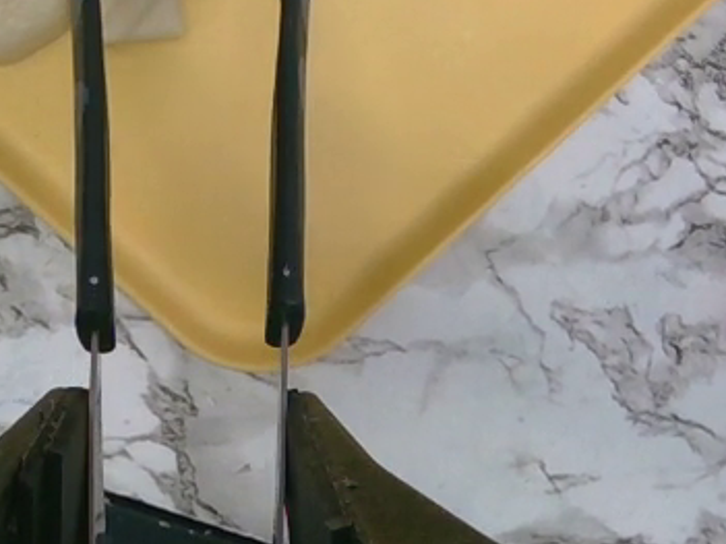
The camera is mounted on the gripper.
distance camera to the point at (704, 526) (metres) = 0.360
the point at (499, 418) depth estimate (metres) = 0.314
the point at (199, 526) z distance from camera (metres) = 0.294
the point at (441, 422) camera distance (metres) = 0.307
depth to the point at (311, 516) (metres) = 0.101
depth of the point at (700, 56) (metres) = 0.288
